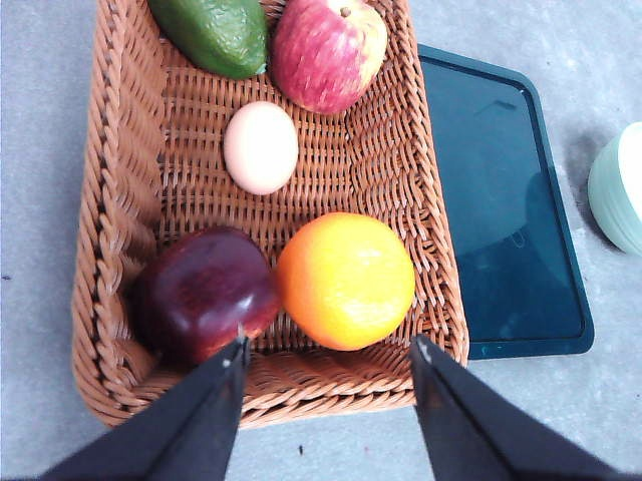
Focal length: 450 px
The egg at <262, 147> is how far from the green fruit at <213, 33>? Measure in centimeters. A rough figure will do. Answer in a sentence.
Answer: Going straight from the green fruit at <213, 33> to the egg at <262, 147> covers 7 cm.
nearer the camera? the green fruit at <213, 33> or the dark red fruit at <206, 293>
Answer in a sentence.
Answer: Comparing the green fruit at <213, 33> and the dark red fruit at <206, 293>, the smaller distance from the camera belongs to the dark red fruit.
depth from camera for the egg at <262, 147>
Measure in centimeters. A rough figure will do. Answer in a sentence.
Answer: The distance between the lens and the egg at <262, 147> is 26 cm.
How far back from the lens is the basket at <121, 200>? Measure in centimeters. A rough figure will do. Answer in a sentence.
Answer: The basket at <121, 200> sits 21 cm from the camera.
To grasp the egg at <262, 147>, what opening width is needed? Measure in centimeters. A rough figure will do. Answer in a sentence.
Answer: The physical width of the egg at <262, 147> comes out to 4 cm.
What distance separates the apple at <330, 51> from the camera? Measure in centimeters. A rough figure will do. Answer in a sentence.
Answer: The range from the camera to the apple at <330, 51> is 27 cm.
